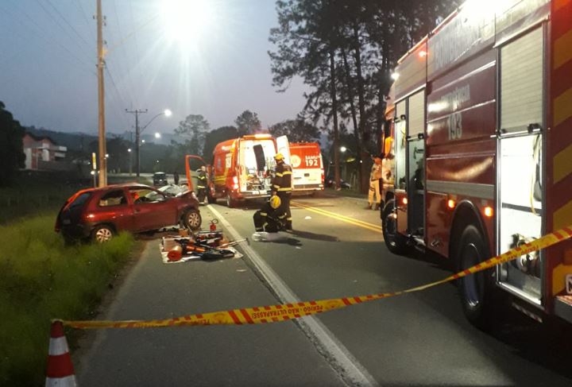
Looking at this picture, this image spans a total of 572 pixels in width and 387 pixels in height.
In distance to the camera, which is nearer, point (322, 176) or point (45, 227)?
point (45, 227)

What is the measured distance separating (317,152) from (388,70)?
354 inches

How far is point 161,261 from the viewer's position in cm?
1131

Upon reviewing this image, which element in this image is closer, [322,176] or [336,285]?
[336,285]

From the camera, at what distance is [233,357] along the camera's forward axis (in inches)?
215

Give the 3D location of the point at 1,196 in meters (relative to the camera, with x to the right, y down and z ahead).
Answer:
(-16.19, 0.18, 33.94)

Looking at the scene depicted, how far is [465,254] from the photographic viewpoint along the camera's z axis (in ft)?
21.1

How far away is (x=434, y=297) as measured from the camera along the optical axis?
25.1 ft

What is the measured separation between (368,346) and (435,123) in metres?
3.23

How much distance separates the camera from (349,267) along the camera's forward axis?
1006 cm

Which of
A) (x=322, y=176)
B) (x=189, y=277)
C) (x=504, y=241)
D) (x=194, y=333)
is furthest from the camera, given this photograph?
(x=322, y=176)

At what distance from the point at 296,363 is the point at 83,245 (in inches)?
362

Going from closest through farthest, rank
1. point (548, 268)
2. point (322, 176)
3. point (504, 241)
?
point (548, 268), point (504, 241), point (322, 176)

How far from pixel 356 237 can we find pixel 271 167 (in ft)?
31.1

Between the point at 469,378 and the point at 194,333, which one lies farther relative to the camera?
the point at 194,333

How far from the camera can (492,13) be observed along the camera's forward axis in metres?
5.70

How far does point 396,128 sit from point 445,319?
14.2 ft

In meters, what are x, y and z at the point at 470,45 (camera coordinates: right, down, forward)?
(1.95, -1.56, 6.30)

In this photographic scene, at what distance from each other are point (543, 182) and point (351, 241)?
8.79 meters

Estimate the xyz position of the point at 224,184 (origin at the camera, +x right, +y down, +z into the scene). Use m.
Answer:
(-2.69, -0.38, 26.12)

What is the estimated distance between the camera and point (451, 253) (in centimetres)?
686

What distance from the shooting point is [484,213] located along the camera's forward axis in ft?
19.0

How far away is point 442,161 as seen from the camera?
286 inches
